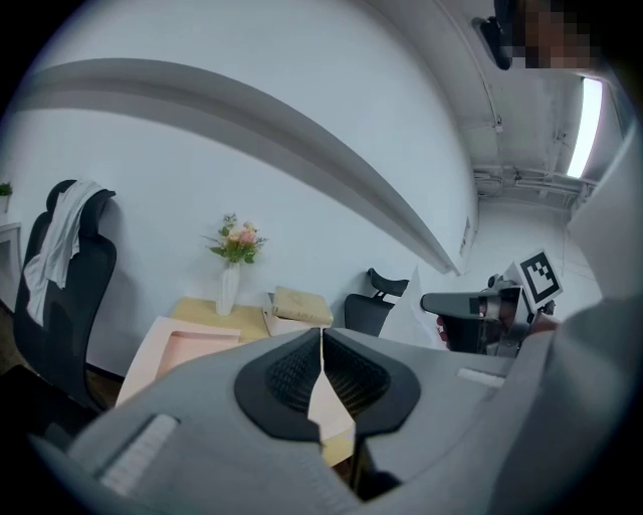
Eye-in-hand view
* **the point at column 290, row 300 camera distance:** 567 mm.
* **straight-line distance the point at column 290, row 300 to the point at column 331, row 364:** 499 mm.
* **the point at column 331, row 364 range from camera:** 95 mm.
* **the point at column 422, row 243 vs the point at column 420, row 306 closest:** The point at column 420, row 306.
* **depth to the point at column 360, row 275:** 965 mm.
* **the point at column 416, row 171 compared to the point at column 219, row 166, nearer:** The point at column 219, row 166.
* **distance between the point at column 422, row 243 and the point at column 360, row 275:** 877 mm.
